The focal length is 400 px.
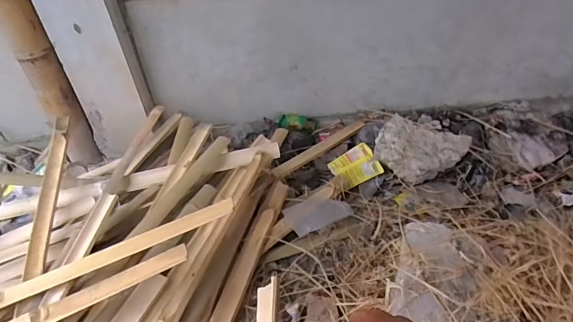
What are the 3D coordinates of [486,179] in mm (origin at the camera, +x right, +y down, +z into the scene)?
(498, 46, 1007)

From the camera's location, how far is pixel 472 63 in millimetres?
1080

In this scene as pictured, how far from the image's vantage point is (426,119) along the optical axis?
114.9 cm

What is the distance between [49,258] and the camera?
786mm

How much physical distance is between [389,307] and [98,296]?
495 millimetres

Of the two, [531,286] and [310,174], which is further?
[310,174]

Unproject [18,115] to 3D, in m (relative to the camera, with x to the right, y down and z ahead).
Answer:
(-0.772, -0.130, 1.163)

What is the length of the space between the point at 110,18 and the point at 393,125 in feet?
2.403

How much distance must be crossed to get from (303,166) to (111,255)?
57.0 centimetres

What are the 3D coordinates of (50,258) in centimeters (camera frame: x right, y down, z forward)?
(-46.1, 19.0, 78.9)

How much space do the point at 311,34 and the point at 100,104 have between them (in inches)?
23.32

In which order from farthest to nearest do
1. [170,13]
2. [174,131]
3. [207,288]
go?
[174,131] > [170,13] > [207,288]

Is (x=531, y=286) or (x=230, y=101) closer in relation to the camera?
(x=531, y=286)

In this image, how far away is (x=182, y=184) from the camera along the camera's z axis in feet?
2.913

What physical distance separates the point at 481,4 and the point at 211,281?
888mm

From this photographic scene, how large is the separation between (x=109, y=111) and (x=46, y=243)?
1.385 ft

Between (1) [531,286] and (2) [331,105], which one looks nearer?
(1) [531,286]

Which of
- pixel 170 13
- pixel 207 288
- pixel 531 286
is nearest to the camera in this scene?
pixel 531 286

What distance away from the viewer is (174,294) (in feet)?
2.406

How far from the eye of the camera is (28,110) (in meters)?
1.159

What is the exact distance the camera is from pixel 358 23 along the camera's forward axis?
101.1 centimetres

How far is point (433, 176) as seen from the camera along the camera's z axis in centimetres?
102.4

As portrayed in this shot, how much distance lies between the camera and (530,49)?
1.054 meters
